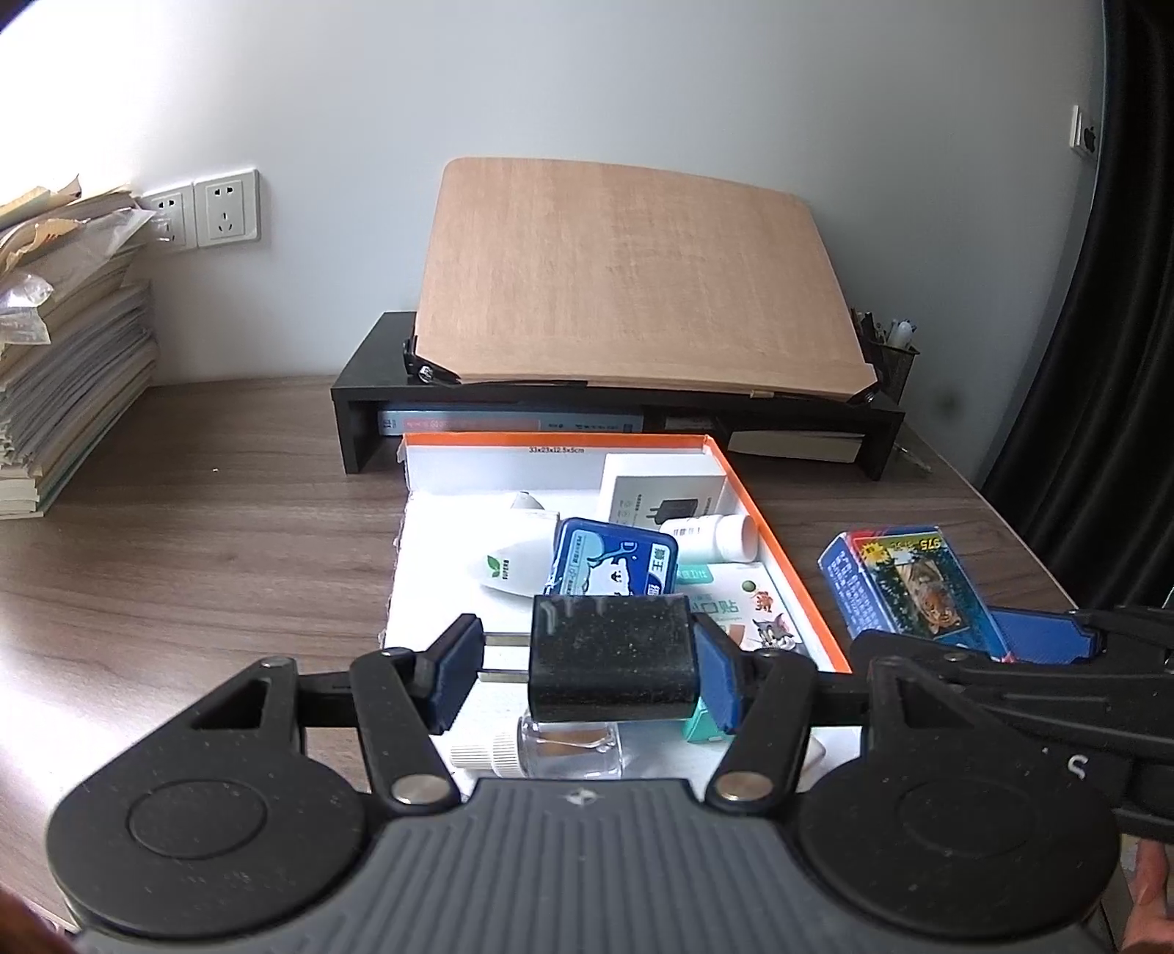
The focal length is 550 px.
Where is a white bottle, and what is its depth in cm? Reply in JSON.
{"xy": [715, 538], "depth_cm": 32.0}
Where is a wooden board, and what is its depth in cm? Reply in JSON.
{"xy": [593, 273], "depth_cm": 43.2}
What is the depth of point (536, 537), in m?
0.292
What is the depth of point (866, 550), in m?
0.169
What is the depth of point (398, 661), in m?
0.104
